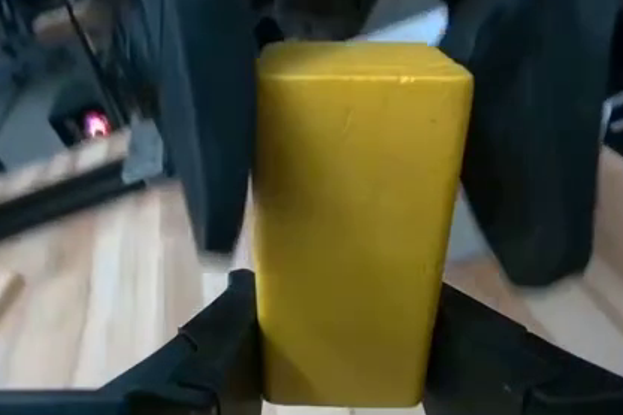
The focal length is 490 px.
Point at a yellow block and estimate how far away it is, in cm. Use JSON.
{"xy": [362, 102], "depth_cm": 6.3}
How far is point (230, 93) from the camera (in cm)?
6.0
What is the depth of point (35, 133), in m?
3.066
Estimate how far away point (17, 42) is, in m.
3.812
